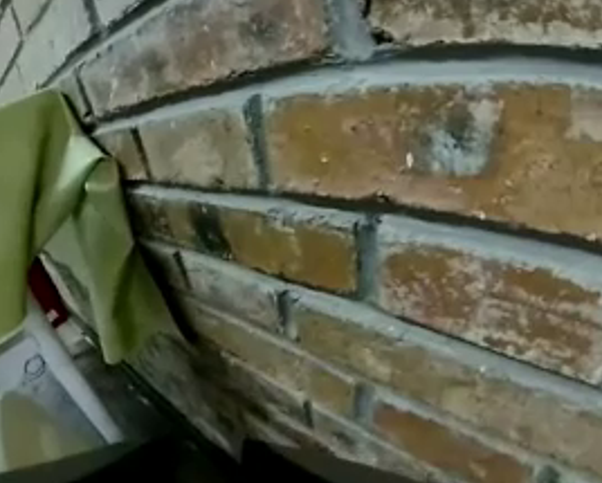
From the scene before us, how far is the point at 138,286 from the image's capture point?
33.7cm

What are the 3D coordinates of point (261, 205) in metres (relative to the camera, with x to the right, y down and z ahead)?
(-0.021, -0.020, 0.191)

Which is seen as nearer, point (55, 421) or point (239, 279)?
point (239, 279)

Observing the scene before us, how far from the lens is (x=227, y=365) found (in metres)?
0.34

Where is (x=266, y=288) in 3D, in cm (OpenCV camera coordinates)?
(-2.3, 3.1, 22.6)

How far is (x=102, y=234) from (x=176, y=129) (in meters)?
0.17

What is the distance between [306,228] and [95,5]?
207 mm

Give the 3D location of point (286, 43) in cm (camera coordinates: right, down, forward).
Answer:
(-0.3, -8.2, 13.5)

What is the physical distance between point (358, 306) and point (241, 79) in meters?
0.13

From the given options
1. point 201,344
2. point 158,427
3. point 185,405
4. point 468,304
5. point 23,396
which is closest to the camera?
point 468,304

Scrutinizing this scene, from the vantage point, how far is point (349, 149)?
144 mm

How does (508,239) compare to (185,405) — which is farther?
(185,405)

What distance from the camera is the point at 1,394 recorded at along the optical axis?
2.732 ft

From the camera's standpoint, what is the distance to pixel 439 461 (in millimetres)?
198

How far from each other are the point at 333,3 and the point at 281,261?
134mm

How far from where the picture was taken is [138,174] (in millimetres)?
257

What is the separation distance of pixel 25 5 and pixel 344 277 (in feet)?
1.26

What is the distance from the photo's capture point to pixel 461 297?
5.64 inches

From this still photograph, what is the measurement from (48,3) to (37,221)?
196 mm

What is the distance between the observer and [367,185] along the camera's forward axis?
147 mm

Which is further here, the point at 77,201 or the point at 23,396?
the point at 23,396

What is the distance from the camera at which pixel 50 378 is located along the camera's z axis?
894mm

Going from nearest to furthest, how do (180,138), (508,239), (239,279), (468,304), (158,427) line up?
(508,239) → (468,304) → (180,138) → (239,279) → (158,427)
